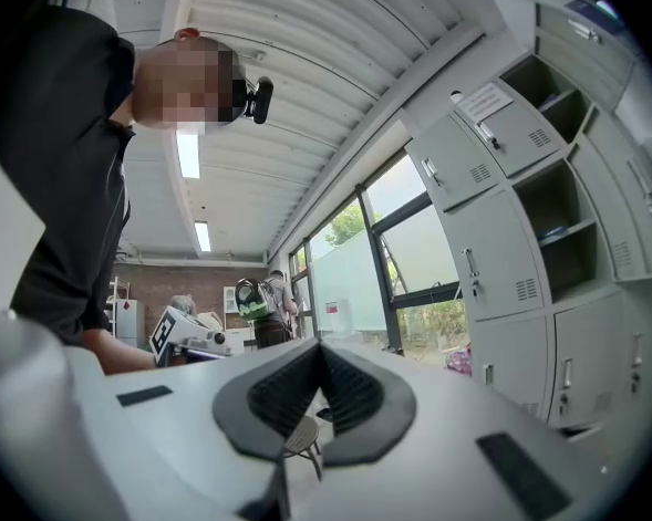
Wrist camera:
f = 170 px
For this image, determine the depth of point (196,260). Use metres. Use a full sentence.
Point (196,260) appears at a camera distance of 3.70 m.
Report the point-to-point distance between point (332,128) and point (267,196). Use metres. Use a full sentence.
The direct distance between point (332,128) and point (267,196) works out to 1.45 m.
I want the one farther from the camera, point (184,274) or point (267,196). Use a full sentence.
Of point (184,274) and point (267,196), the camera is farther from point (184,274).
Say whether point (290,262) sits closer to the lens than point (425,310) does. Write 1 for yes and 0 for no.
0
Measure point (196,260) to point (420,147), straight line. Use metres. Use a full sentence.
The vector from point (196,260) to point (420,147) has a length of 4.89 m.
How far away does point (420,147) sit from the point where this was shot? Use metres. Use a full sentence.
By my estimate, point (420,147) is 0.67 m from the camera.
